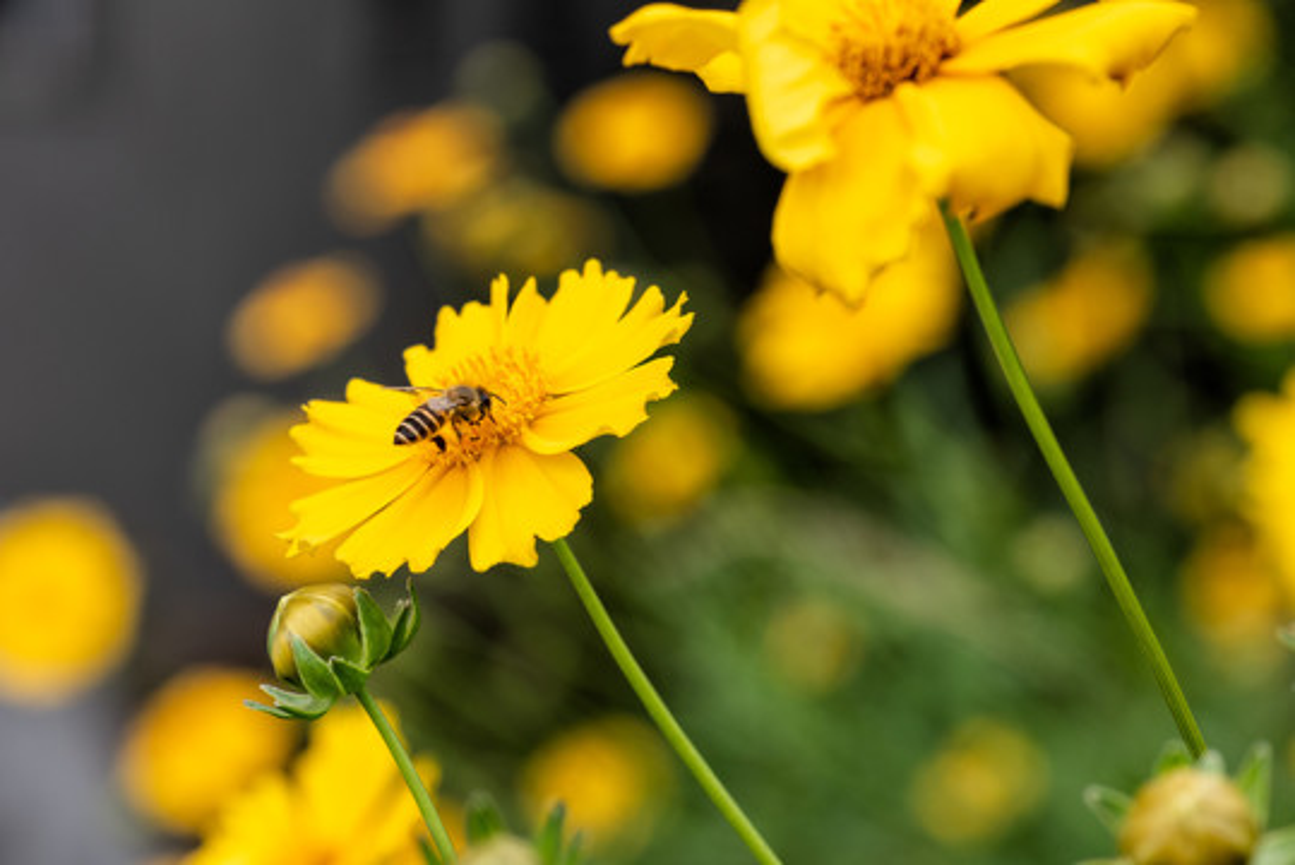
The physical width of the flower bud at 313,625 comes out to 1.0cm.
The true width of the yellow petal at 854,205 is 1.8cm.
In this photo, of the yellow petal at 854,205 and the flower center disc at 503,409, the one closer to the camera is the yellow petal.
